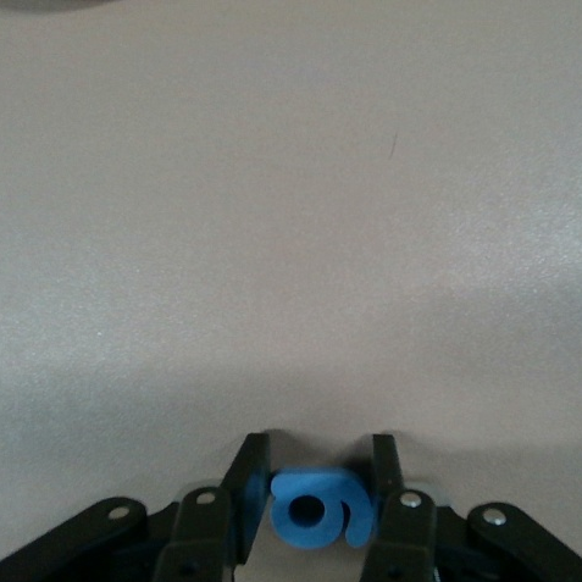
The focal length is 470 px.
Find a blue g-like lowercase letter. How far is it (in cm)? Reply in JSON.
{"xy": [334, 489], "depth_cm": 14.2}
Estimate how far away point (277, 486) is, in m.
0.142
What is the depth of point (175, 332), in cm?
16.0
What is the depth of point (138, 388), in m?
0.159
